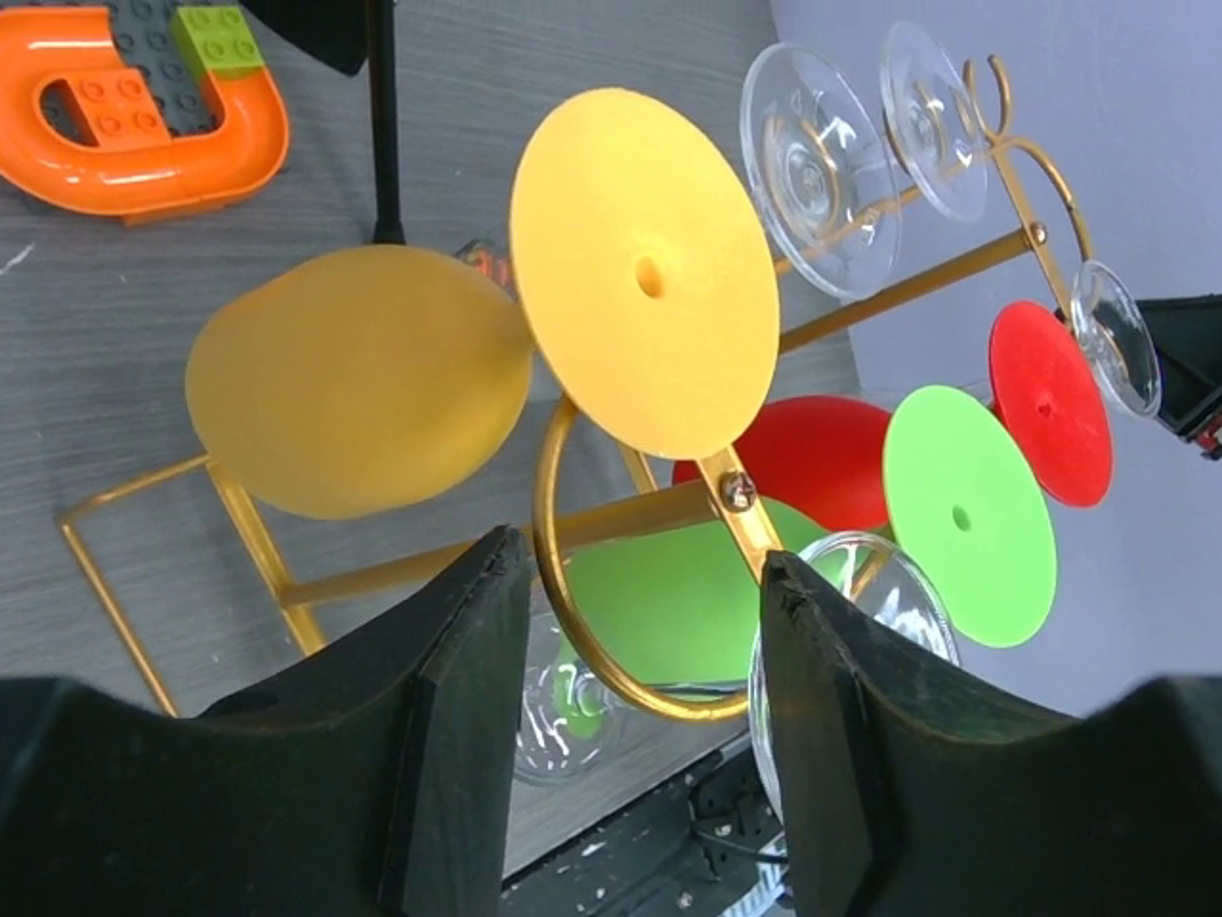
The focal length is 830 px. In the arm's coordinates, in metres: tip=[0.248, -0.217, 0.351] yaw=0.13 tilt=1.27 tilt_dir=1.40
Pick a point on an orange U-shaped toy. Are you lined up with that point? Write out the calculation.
Orange U-shaped toy: at (140, 176)
Where the gripper would land if it went straight down: (163, 644)
Offset right in the picture: about -0.049 m
Offset up in the picture: about 0.214 m
Picture right, in the arm's axes = (cos(yaw), sin(yaw)) = (cos(0.13), sin(0.13)) = (0.992, 0.130)
Picture up, in the arm's axes = (-sin(yaw), cos(yaw)) = (-0.130, 0.992)
Move = offset right * picture right + offset up * picture up = -0.049 * (0.992, 0.130) + 0.214 * (-0.130, 0.992) = (-0.076, 0.206) m
Goal = tip + move = (0.248, -0.217) + (-0.076, 0.206) = (0.172, -0.011) m
Distance to move = sqrt((-0.076)^2 + 0.206^2) = 0.220 m
Lined up (within 0.02 m)? 0.220 >= 0.02, so no
